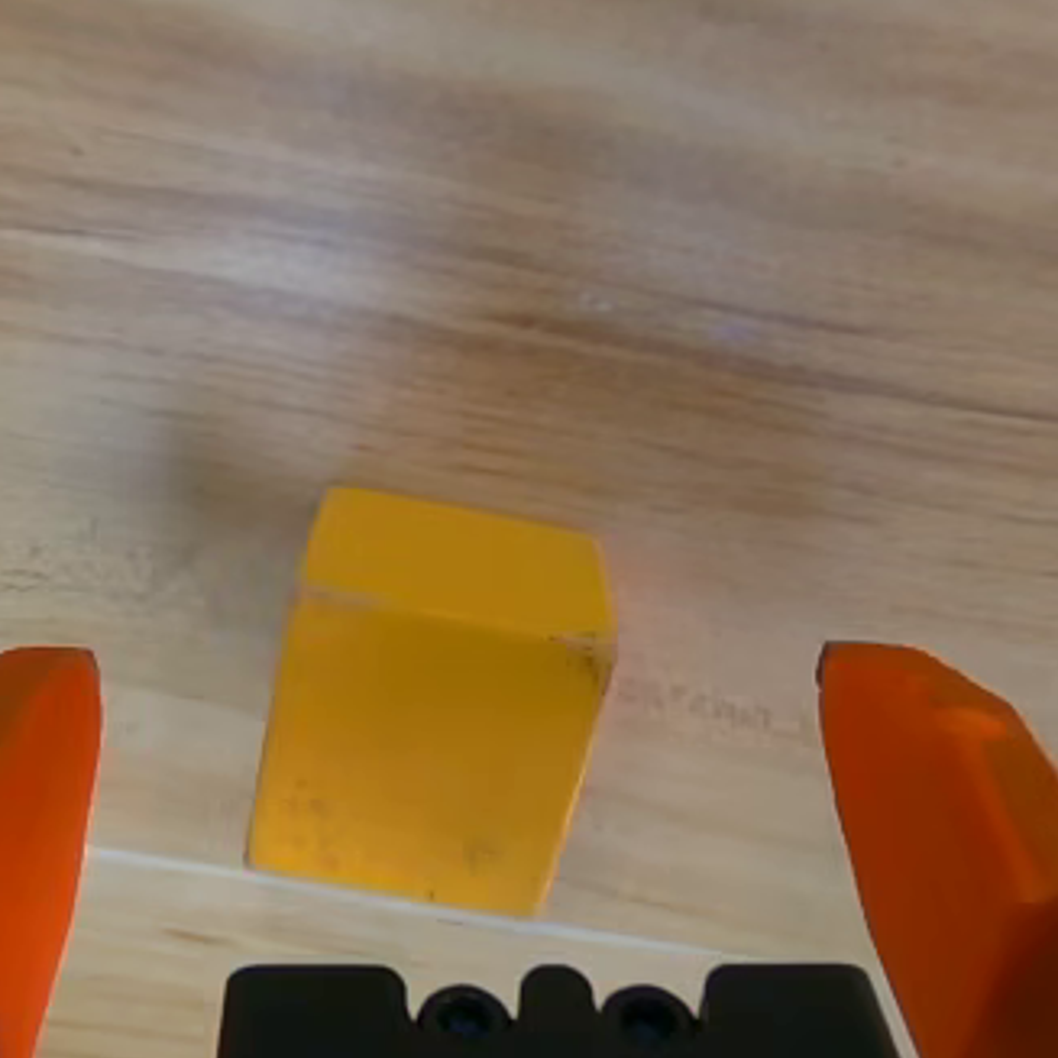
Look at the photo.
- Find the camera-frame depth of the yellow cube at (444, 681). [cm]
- 14.7 centimeters
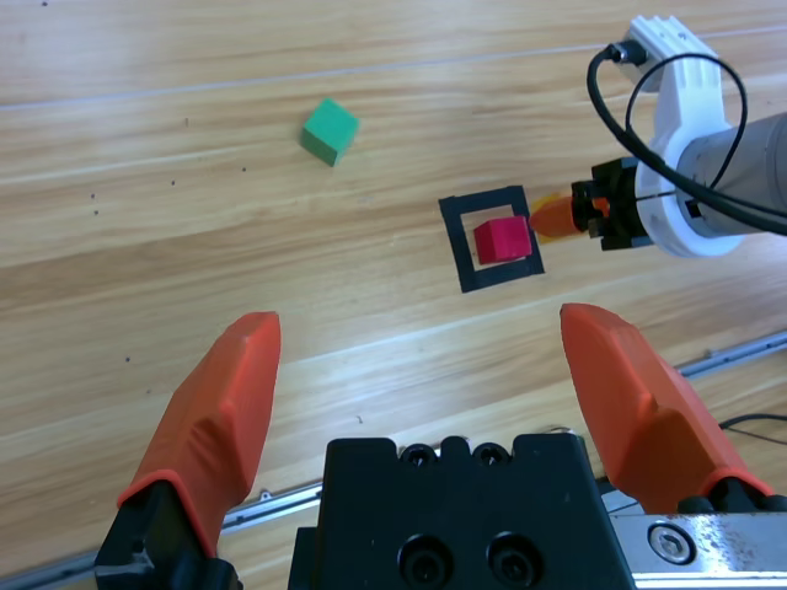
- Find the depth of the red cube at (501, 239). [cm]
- 47.9 centimeters
